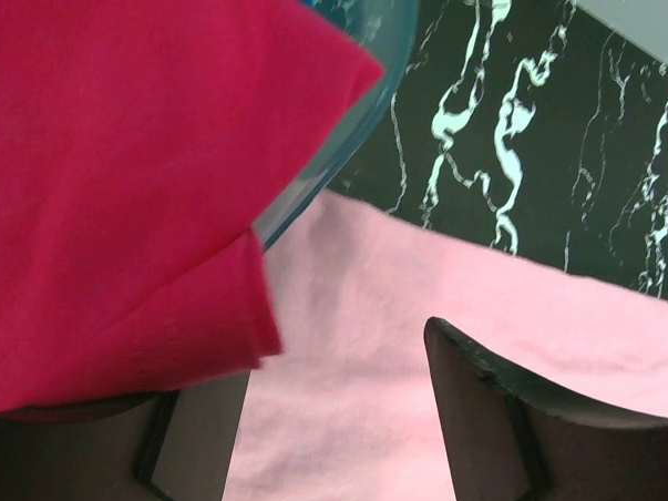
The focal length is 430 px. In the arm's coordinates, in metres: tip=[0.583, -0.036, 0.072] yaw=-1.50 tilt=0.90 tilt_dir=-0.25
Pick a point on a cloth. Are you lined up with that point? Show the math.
Cloth: pixel (150, 122)
Spot straight below the gripper: (294, 308)
Gap right in the picture: about -0.061 m
Gap up in the picture: about 0.070 m
Picture right, in the arm's axes = (cos(yaw), sin(yaw)) = (cos(-1.50), sin(-1.50)) = (0.071, -0.997)
Picture up, in the arm's axes = (-sin(yaw), cos(yaw)) = (0.997, 0.071)
Move = gap right * picture right + gap up * picture up = -0.061 * (0.071, -0.997) + 0.070 * (0.997, 0.071) = (0.065, 0.066) m
Target = tip + move = (0.583, -0.036) + (0.065, 0.066) = (0.648, 0.030) m
Length of the move = sqrt(0.065^2 + 0.066^2) = 0.093 m
Lined up (within 0.02 m)? 0.093 >= 0.02, so no
